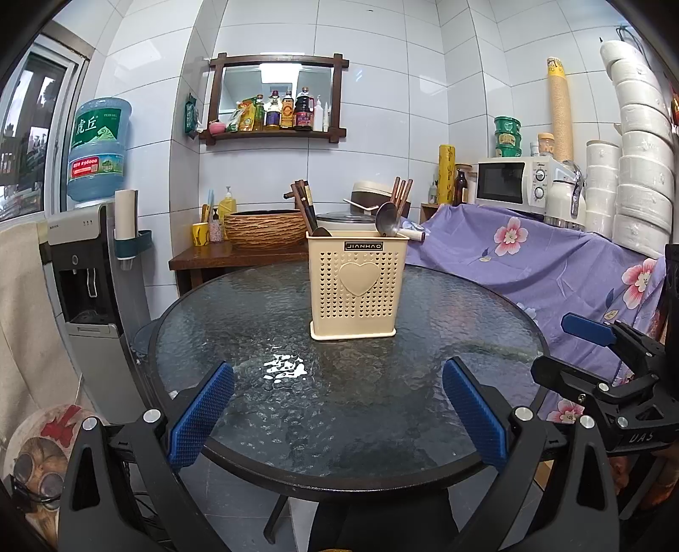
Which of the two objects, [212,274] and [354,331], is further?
[212,274]

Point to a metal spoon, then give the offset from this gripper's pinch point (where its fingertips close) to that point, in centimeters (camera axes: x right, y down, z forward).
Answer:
(387, 220), offset (7.6, -13.7, 26.0)

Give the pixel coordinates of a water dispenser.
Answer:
(85,272)

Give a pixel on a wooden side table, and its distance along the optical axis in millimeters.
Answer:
(229, 257), 902 millimeters

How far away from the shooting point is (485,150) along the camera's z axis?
1.099 meters

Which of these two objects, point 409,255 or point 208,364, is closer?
point 208,364

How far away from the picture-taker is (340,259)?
34.8 cm

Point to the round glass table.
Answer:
[340, 382]

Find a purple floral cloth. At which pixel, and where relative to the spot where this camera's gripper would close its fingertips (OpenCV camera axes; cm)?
(552, 263), offset (67.5, -10.4, 48.6)

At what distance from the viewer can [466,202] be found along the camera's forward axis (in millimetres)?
1190

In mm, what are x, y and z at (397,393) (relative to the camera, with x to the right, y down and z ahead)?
(67, 124, 278)

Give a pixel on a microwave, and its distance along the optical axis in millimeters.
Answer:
(514,183), 875 millimeters

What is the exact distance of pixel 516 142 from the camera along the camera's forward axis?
0.903m

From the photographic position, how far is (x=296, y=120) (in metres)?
1.088

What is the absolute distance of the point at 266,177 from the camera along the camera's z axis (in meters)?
1.254

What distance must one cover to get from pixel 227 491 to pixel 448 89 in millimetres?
2361

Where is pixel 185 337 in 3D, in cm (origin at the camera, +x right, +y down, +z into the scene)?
(-25.3, 8.5, 37.0)

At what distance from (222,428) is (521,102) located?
1.855m

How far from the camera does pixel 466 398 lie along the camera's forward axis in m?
0.088

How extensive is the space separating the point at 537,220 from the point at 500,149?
1.427ft

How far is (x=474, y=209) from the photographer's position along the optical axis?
1055 millimetres

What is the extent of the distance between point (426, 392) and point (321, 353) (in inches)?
6.05

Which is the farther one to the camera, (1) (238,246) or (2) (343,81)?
(2) (343,81)
